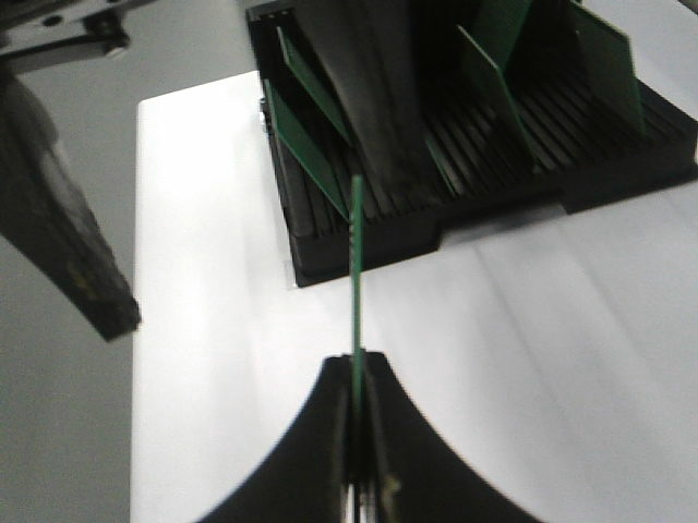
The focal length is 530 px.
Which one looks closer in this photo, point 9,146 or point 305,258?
point 9,146

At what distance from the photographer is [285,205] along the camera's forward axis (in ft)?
1.139

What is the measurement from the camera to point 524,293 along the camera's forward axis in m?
0.301

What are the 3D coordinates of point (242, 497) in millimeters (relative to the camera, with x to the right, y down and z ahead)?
(-14, 31, 67)

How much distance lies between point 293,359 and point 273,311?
3.6 cm

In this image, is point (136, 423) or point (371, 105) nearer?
point (371, 105)

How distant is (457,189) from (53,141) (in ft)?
0.802

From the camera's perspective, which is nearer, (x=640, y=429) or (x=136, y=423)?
(x=640, y=429)

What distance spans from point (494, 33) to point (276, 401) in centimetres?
29.9

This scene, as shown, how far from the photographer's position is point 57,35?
0.387ft

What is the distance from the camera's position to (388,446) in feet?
0.257

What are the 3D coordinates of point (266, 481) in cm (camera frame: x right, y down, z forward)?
(-1.1, 3.1, 7.1)

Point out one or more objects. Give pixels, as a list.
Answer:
- board (356,271)

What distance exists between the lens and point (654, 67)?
0.405 m

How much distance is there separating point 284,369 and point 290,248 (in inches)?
3.32

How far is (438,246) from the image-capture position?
328 millimetres

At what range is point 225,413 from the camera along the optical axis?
0.281m

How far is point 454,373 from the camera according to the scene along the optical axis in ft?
0.911
